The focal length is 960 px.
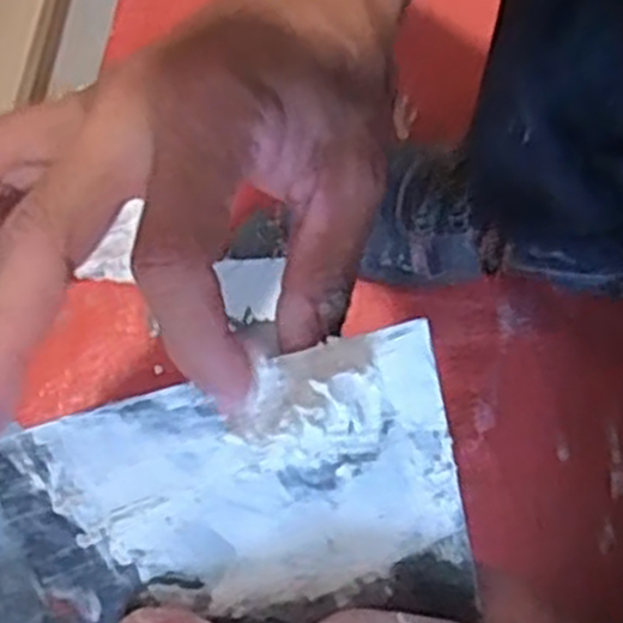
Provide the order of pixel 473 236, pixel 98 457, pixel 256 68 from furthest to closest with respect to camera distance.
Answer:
pixel 473 236
pixel 98 457
pixel 256 68

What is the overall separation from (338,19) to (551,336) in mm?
461

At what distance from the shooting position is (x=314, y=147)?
10.36 inches

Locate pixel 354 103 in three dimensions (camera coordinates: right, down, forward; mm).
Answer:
(12, -59, 271)

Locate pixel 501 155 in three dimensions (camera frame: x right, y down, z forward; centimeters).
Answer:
(10.4, -8.6, 52.5)

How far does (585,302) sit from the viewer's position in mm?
701

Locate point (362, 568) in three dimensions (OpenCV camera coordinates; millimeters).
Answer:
(15, 73, 276)

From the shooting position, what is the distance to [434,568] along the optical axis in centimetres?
27.0

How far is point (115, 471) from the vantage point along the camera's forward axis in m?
0.281

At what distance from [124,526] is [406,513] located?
3.32 inches

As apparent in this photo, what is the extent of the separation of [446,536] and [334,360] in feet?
0.196

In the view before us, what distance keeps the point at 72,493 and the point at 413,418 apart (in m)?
0.105

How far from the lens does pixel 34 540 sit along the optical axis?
0.291 metres

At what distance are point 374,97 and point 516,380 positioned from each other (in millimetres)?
437

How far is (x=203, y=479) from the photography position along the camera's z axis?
278 millimetres

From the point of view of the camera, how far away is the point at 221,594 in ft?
0.938

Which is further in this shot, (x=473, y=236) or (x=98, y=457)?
(x=473, y=236)

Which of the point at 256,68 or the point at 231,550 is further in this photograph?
the point at 231,550

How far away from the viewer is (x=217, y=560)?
11.15 inches

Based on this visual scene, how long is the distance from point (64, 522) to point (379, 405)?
104 mm

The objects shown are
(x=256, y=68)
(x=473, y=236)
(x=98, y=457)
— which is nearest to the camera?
(x=256, y=68)

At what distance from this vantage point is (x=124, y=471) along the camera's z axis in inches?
11.07
